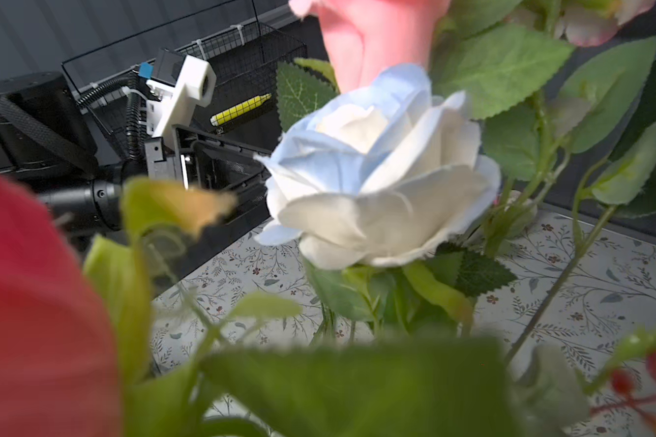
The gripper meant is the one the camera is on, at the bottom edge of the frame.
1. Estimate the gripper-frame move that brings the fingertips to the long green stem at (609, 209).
Right: 15.2 cm, up: 2.3 cm, forward: 8.7 cm.
